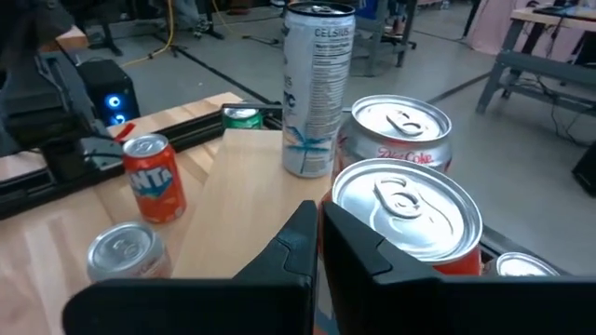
**Question:** Estimate how far the red can at [150, 154] lies from the green can at [240, 117] in the physical scene. Use a full sentence.
**Answer:** Between the green can at [240, 117] and the red can at [150, 154], the distance is 0.141 meters.

**Question:** Give an estimate of the overall length of the red can at [150, 154]. Use a full sentence.
**Answer:** The real-world length of the red can at [150, 154] comes to approximately 0.126 meters.

**Question:** The green can at [240, 117] and the red can at [150, 154]: which of them is farther from the lens? Use a full sentence.
**Answer:** When the green can at [240, 117] and the red can at [150, 154] are compared by camera distance, the farther is the green can.

